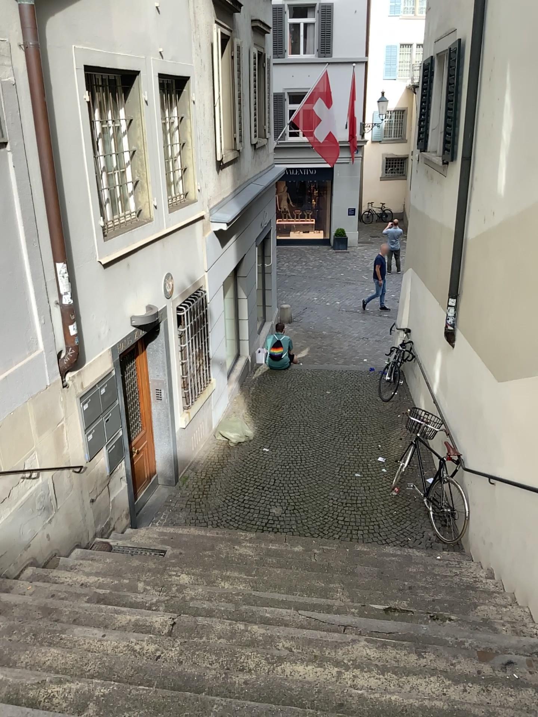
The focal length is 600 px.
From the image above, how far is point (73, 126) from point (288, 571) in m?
3.78

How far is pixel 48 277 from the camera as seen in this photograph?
4.28 metres

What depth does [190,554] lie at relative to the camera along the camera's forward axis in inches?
194

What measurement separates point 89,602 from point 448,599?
2.41 meters

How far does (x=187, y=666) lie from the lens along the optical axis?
283 cm

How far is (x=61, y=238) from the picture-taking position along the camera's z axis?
14.5ft

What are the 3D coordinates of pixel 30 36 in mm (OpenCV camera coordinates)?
(-1543, -2047, 3891)

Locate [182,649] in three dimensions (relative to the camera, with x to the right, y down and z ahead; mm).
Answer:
(-435, 1520, 3035)

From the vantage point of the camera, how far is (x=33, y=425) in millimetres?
4309

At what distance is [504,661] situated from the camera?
3.18 metres

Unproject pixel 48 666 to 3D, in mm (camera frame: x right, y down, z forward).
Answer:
(-1019, 1463, 2766)

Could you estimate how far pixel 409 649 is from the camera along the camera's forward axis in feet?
10.7

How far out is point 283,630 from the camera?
11.2 ft

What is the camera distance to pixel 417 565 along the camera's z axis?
4914mm

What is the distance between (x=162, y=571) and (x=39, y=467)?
1196mm
